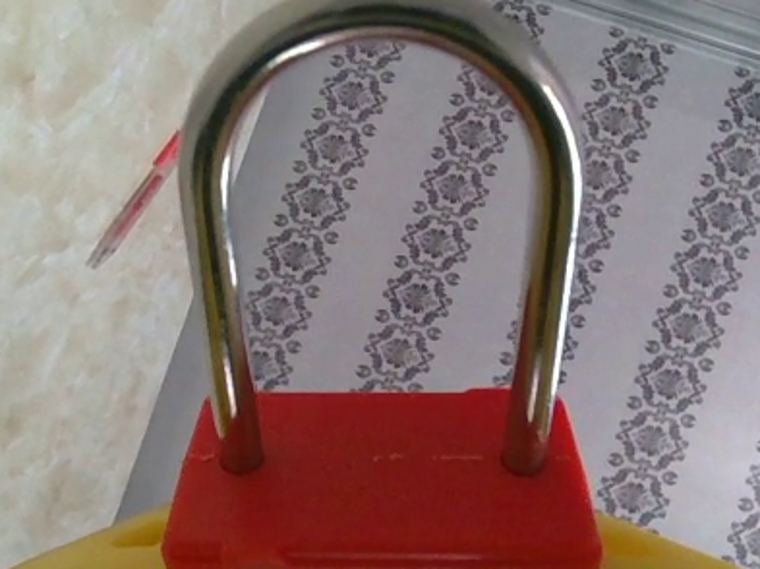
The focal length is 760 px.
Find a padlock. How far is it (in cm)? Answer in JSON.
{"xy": [381, 568], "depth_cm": 6.9}
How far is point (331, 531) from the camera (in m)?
0.071
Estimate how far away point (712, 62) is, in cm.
78.0
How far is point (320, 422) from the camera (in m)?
0.083
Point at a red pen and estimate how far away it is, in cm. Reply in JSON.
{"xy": [159, 175], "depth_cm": 53.8}
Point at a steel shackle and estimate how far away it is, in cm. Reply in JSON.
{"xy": [360, 10], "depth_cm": 5.8}
